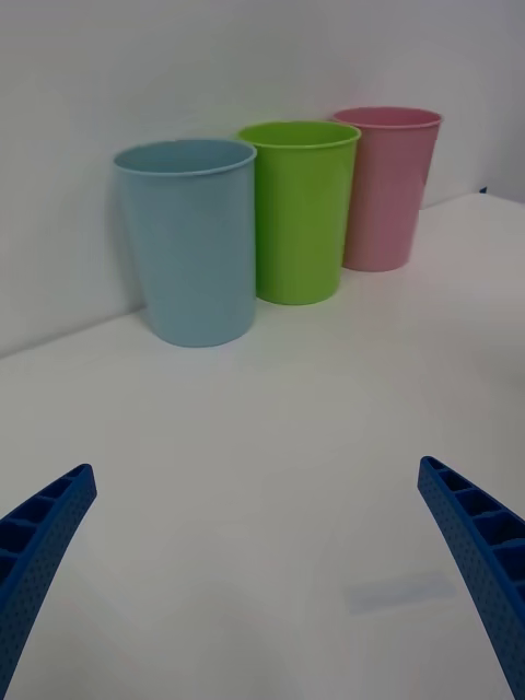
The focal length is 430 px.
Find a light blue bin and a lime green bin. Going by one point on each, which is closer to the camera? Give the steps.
Light blue bin: pixel (197, 252), depth ≈ 48.5 cm
Lime green bin: pixel (299, 220), depth ≈ 56.2 cm
Compare the depths: 48.5 < 56.2
Closer to the camera: light blue bin
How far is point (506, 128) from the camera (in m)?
0.96
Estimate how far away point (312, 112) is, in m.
0.66
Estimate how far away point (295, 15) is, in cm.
56.7
